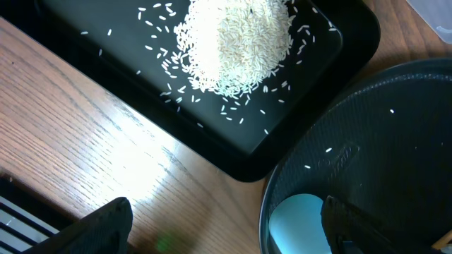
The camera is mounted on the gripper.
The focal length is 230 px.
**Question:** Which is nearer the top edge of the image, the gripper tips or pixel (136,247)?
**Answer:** the gripper tips

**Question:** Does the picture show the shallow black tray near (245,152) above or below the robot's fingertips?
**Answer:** above

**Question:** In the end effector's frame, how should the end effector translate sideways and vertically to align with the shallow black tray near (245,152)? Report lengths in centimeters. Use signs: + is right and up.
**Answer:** [2.0, -6.3]

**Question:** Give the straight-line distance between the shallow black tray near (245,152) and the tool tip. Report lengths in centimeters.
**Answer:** 15.9

